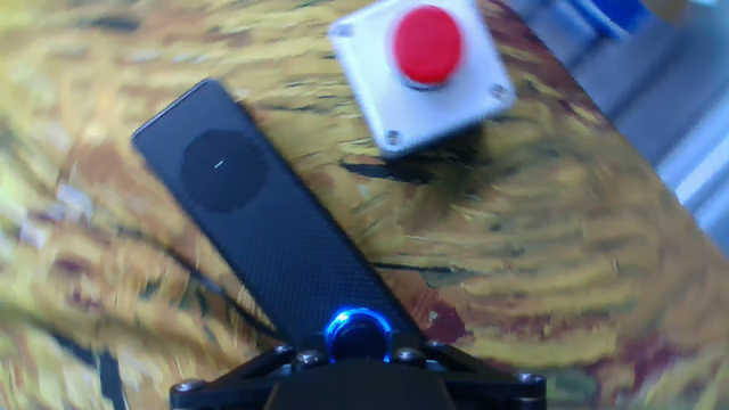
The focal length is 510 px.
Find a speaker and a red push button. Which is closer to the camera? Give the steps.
Speaker: at (308, 275), depth ≈ 26.6 cm
Red push button: at (428, 38), depth ≈ 22.6 cm
Compare the depths: 22.6 < 26.6
Answer: red push button
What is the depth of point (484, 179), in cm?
32.0
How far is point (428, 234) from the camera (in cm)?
31.9
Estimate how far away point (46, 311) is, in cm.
30.7
